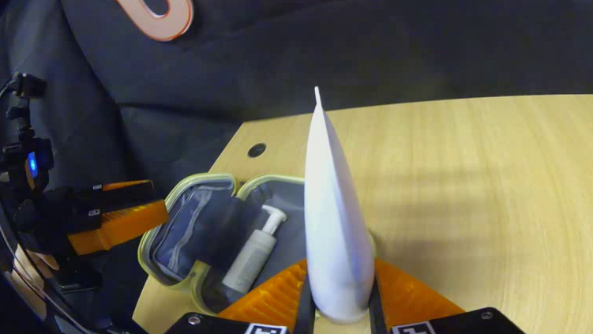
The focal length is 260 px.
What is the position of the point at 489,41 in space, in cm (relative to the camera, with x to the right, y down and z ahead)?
(32.5, -24.4, 28.8)

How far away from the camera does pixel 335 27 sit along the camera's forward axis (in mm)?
367

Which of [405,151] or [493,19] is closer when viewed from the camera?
[493,19]

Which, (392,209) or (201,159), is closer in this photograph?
(392,209)

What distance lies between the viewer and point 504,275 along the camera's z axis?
22.8cm

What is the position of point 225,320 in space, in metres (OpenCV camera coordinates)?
(-0.029, 0.066, 0.077)

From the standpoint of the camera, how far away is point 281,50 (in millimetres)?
444

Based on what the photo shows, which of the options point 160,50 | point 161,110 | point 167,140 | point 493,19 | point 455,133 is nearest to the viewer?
point 493,19

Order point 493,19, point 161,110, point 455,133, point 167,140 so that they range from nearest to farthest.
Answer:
point 493,19, point 455,133, point 161,110, point 167,140

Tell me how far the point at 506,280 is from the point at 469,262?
69 millimetres

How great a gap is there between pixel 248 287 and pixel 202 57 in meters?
0.529

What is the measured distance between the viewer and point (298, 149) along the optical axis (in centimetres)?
59.6

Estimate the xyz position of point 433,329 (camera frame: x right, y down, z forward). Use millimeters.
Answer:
(43, 66, 61)

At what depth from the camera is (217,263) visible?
1.275 ft

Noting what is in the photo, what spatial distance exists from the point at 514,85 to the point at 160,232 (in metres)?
0.842

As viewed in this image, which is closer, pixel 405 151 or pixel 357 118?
pixel 405 151

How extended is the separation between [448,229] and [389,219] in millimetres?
98

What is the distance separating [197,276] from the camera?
353 mm

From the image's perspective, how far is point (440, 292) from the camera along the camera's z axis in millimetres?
265

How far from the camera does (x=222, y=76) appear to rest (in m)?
0.544

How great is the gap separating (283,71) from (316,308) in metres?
0.496

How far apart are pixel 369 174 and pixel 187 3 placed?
1.711ft

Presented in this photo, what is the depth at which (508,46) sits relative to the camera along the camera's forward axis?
0.277 meters
